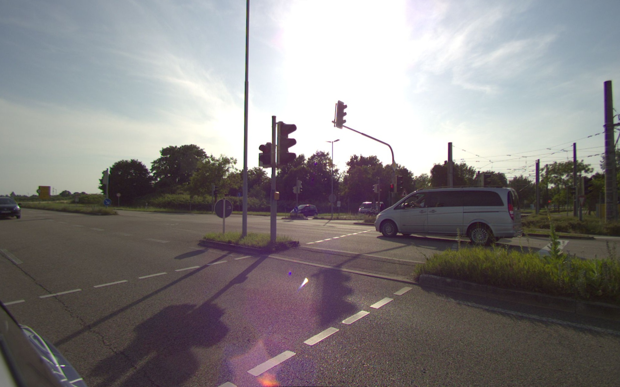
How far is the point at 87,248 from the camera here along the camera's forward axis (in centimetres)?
941

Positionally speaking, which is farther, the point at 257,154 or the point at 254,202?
the point at 254,202

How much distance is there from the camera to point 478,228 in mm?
10431

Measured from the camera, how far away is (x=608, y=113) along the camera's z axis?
75.0 ft

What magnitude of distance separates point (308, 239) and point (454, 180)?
37066 millimetres

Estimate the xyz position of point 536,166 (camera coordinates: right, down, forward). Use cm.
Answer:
(3722, -404, 5185)

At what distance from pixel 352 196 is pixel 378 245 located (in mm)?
55700

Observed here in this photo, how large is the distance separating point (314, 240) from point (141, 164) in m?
79.6

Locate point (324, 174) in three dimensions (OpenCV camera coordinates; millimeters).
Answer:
(4827, -4326, 79855)

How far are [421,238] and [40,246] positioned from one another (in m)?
12.7

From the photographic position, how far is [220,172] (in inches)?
1902

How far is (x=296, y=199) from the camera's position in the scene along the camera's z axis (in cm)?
6756

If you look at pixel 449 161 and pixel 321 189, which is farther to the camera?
pixel 321 189

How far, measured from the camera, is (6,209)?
870 inches

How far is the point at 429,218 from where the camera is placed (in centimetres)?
1144

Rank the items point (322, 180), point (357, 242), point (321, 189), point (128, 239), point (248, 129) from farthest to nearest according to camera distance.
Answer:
point (322, 180) → point (321, 189) → point (128, 239) → point (357, 242) → point (248, 129)

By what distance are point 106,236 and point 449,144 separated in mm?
39355

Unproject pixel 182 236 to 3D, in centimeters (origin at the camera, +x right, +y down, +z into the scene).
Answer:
(-450, 159, 1186)

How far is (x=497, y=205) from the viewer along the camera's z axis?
33.4 feet

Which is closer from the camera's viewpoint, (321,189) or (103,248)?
(103,248)

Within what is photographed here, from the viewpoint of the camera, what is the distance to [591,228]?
19808mm

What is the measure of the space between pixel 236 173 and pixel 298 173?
21211 millimetres

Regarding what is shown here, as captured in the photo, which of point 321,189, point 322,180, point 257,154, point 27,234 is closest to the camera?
point 257,154
